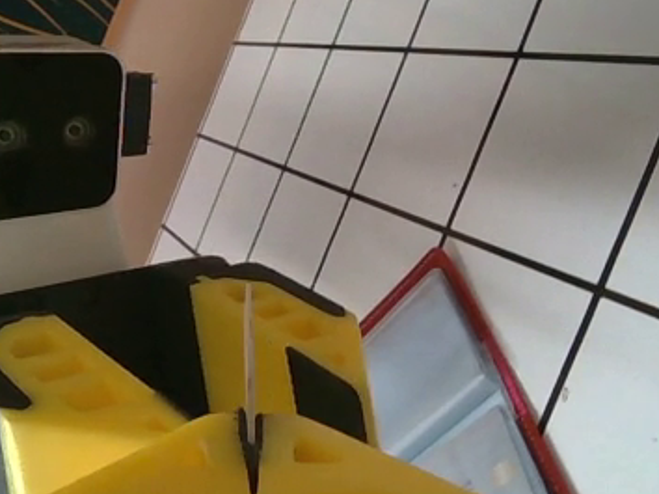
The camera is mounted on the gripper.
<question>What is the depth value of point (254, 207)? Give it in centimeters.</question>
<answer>59 cm from the camera.</answer>
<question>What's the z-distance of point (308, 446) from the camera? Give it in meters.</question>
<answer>About 0.08 m.</answer>
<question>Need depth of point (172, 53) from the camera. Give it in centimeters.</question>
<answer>Approximately 78 cm.</answer>
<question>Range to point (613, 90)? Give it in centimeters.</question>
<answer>34 cm from the camera.</answer>
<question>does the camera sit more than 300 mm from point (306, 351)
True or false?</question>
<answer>False.</answer>
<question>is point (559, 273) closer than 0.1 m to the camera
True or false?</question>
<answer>False.</answer>
